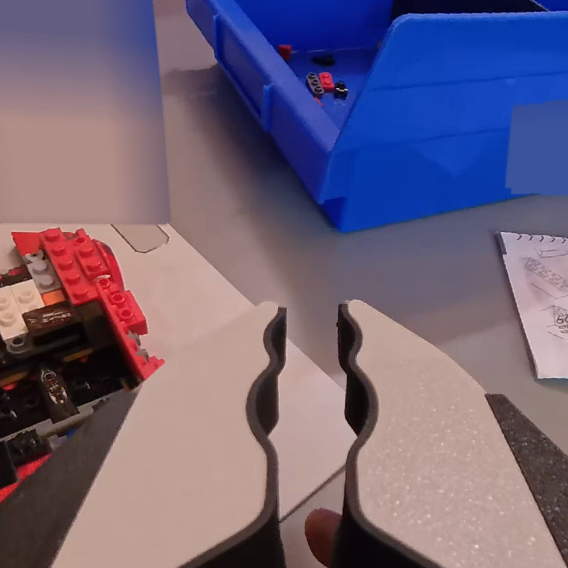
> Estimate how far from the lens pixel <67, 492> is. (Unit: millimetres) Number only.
75
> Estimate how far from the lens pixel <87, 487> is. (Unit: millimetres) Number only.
75
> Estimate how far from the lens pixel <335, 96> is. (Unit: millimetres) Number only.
352
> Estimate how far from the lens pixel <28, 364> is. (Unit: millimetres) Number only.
181
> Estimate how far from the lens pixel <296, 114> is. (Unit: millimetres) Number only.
234
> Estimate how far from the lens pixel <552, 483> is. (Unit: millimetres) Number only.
71
